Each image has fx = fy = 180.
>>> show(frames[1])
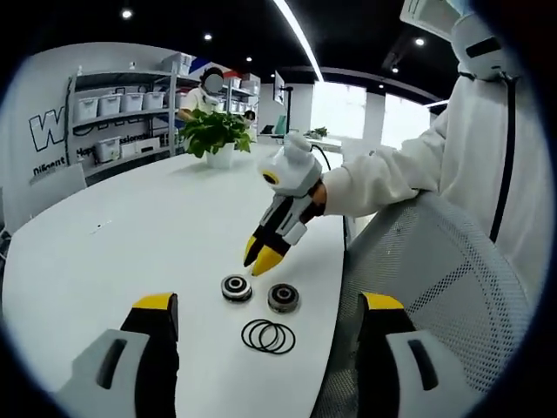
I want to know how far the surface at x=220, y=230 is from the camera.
394mm.
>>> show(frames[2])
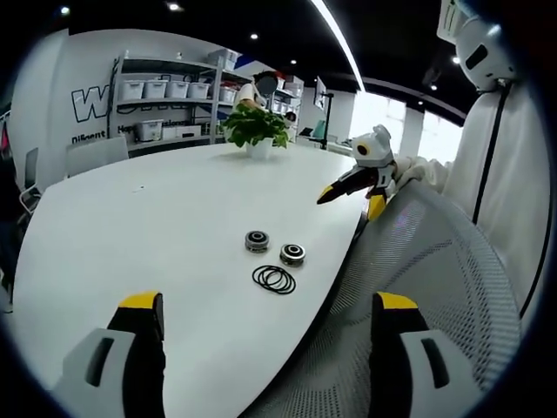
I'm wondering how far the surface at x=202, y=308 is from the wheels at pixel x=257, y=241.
147mm.
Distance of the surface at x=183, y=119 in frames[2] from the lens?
2503mm.
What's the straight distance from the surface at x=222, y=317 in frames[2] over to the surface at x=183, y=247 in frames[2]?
152mm.
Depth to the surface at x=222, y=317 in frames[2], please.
190mm.
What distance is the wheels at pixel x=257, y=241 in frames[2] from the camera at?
308mm.
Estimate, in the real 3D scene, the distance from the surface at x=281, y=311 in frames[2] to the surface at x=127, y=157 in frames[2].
1252mm.
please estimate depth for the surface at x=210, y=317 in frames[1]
204mm.
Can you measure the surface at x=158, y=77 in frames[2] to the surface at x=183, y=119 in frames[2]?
894mm.
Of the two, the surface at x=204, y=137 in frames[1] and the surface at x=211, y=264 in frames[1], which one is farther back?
The surface at x=204, y=137 in frames[1].
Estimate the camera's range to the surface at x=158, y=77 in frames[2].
1743mm.
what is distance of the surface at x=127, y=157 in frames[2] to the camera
866mm.
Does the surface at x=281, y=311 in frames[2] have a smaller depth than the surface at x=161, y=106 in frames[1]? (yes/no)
Yes.
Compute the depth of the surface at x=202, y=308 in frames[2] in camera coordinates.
195mm.
